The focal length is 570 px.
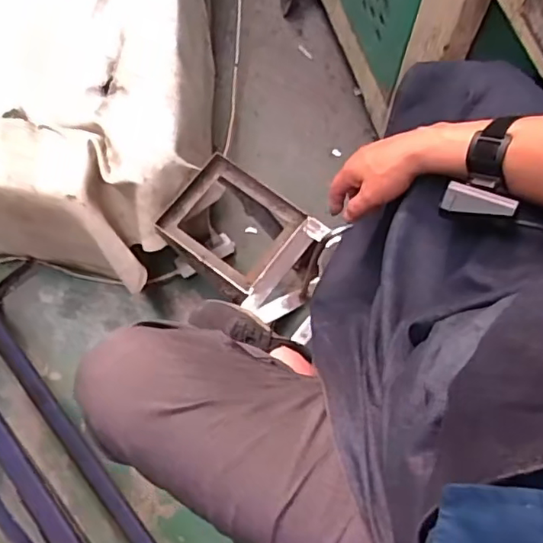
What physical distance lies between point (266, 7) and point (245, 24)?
8.4 cm

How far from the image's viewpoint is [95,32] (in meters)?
1.068

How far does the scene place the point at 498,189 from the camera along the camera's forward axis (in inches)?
21.09

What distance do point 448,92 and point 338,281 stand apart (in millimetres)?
286

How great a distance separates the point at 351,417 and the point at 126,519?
0.733 m

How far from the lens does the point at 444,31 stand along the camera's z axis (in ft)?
2.860

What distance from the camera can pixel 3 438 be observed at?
792 mm

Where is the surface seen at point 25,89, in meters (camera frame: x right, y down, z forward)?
(-0.443, -0.327, 1.024)

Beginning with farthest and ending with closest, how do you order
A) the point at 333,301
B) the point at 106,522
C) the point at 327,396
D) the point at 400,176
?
the point at 106,522, the point at 333,301, the point at 400,176, the point at 327,396

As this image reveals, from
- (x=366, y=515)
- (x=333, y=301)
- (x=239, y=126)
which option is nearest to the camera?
(x=366, y=515)

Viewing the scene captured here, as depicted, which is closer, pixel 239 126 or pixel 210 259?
pixel 210 259

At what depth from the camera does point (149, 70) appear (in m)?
1.034

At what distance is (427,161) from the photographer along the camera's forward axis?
1.876 feet

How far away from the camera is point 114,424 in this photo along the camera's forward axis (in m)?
0.470

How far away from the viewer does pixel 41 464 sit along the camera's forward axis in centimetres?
114.9

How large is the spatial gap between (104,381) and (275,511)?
0.590 ft

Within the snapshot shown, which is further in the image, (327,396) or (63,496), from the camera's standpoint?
(63,496)

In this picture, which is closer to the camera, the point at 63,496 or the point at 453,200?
the point at 453,200

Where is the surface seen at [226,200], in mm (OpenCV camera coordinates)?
(-103, -162, 1296)

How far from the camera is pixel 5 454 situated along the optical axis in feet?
2.589

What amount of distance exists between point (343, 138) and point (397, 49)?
0.373m

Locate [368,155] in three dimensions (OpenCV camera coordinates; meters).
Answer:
(0.107, -0.128, 0.628)

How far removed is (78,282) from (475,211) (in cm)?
98.2
